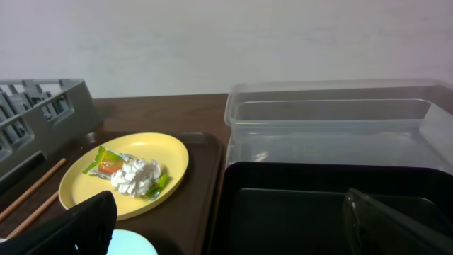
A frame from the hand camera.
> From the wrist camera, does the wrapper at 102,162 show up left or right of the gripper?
left
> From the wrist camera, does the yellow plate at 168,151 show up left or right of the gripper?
left
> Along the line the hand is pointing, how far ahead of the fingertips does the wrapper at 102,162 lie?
approx. 230 mm
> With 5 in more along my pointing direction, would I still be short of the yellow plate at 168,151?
yes
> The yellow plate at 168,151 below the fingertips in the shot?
no
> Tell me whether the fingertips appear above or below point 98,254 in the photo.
above
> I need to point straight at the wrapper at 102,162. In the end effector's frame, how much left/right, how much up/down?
left by 192 mm, down by 130 mm
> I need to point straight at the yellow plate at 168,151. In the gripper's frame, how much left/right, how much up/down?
left by 97 mm, down by 133 mm
